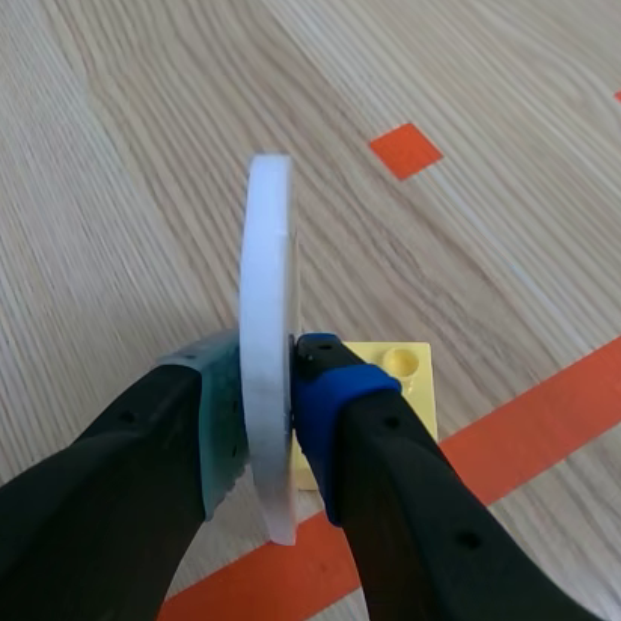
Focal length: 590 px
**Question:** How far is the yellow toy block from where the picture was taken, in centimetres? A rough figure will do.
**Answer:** ~14 centimetres.

